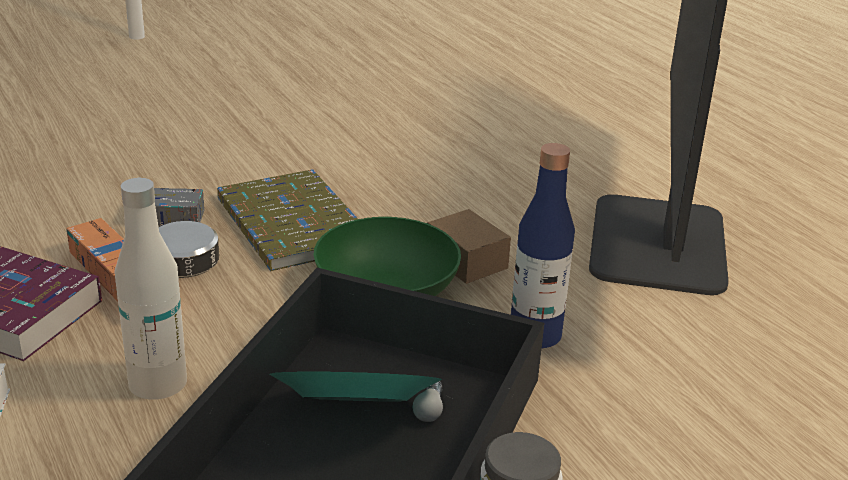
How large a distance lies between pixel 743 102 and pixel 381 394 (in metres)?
1.083

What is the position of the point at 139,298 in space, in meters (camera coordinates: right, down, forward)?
(-0.274, 0.056, 1.056)

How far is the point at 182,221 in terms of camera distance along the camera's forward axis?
1.363 meters

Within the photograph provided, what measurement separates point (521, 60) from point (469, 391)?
0.975 metres

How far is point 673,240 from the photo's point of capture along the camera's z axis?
3.719 ft

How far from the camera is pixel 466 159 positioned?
1.624m

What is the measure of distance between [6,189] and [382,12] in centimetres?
92.7

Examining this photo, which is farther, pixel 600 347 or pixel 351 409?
pixel 600 347

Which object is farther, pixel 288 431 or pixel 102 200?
pixel 102 200

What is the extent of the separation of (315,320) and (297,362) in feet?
0.189

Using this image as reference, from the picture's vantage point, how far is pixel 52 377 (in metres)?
1.143

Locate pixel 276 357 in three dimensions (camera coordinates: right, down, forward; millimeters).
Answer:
(-152, 121, 1132)

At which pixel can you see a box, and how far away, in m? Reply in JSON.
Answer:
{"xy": [476, 244], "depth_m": 1.320}

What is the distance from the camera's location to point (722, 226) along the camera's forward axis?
4.782 ft

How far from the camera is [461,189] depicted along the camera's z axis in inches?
60.68

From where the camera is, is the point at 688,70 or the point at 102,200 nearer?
the point at 688,70

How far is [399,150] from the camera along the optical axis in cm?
164.2

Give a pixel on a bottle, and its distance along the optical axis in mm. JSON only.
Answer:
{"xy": [545, 248], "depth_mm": 1155}

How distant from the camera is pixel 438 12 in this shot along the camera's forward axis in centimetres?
219.3
